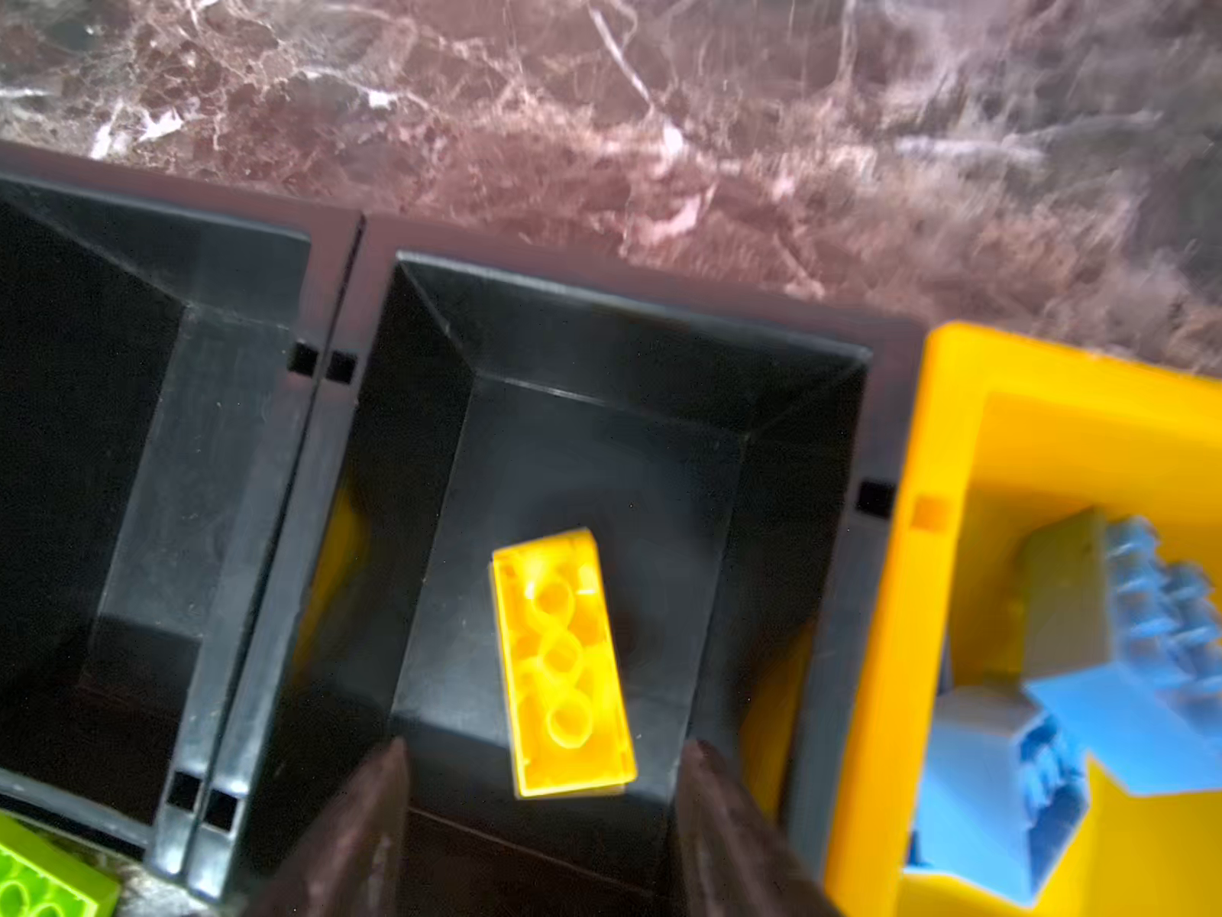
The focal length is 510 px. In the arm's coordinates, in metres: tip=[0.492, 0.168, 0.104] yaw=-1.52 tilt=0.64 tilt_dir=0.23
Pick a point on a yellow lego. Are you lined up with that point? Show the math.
Yellow lego: pixel (560, 673)
Where the gripper would land if lowered straight down: (552, 709)
Error right in the picture ≈ 0.001 m
Error up in the picture ≈ 0.008 m
Picture right, in the arm's axes = (cos(yaw), sin(yaw)) = (cos(-1.52), sin(-1.52)) = (0.051, -0.999)
Picture up, in the arm's axes = (-sin(yaw), cos(yaw)) = (0.999, 0.051)
Move = error right · picture right + error up · picture up = 0.001 · (0.051, -0.999) + 0.008 · (0.999, 0.051) = (0.008, -0.001) m
Goal = tip + move = (0.492, 0.168) + (0.008, -0.001) = (0.500, 0.167) m
Length of the move = √(0.008² + (-0.001)²) = 0.008 m
Lined up (within 0.02 m)? 0.008 < 0.02, so yes
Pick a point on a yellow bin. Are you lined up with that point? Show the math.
Yellow bin: pixel (1049, 431)
Where the gripper would land if lowered straight down: (552, 709)
Error right in the picture ≈ 0.109 m
Error up in the picture ≈ 0.060 m
Picture right, in the arm's axes = (cos(yaw), sin(yaw)) = (cos(-1.52), sin(-1.52)) = (0.051, -0.999)
Picture up, in the arm's axes = (-sin(yaw), cos(yaw)) = (0.999, 0.051)
Move = error right · picture right + error up · picture up = 0.109 · (0.051, -0.999) + 0.060 · (0.999, 0.051) = (0.065, -0.106) m
Goal = tip + move = (0.492, 0.168) + (0.065, -0.106) = (0.557, 0.062) m
Length of the move = √(0.065² + (-0.106)²) = 0.124 m
Lined up (within 0.02 m)? 0.124 ≥ 0.02, so no
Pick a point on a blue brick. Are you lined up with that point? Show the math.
Blue brick: pixel (1131, 670)
Where the gripper would land if lowered straight down: (552, 709)
Error right in the picture ≈ 0.130 m
Error up in the picture ≈ 0.011 m
Picture right, in the arm's axes = (cos(yaw), sin(yaw)) = (cos(-1.52), sin(-1.52)) = (0.051, -0.999)
Picture up, in the arm's axes = (-sin(yaw), cos(yaw)) = (0.999, 0.051)
Move = error right · picture right + error up · picture up = 0.130 · (0.051, -0.999) + 0.011 · (0.999, 0.051) = (0.018, -0.129) m
Goal = tip + move = (0.492, 0.168) + (0.018, -0.129) = (0.510, 0.039) m
Length of the move = √(0.018² + (-0.129)²) = 0.130 m
Lined up (within 0.02 m)? 0.130 ≥ 0.02, so no
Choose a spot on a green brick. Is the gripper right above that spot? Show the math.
Green brick: pixel (1, 873)
Where the gripper would land if lowered straight down: (552, 709)
Error right in the picture ≈ -0.203 m
Error up in the picture ≈ -0.067 m
Picture right, in the arm's axes = (cos(yaw), sin(yaw)) = (cos(-1.52), sin(-1.52)) = (0.051, -0.999)
Picture up, in the arm's axes = (-sin(yaw), cos(yaw)) = (0.999, 0.051)
Move = error right · picture right + error up · picture up = -0.203 · (0.051, -0.999) + (-0.067) · (0.999, 0.051) = (-0.077, 0.199) m
Goal = tip + move = (0.492, 0.168) + (-0.077, 0.199) = (0.415, 0.367) m
Length of the move = √((-0.077)² + 0.199²) = 0.213 m
Lined up (within 0.02 m)? 0.213 ≥ 0.02, so no
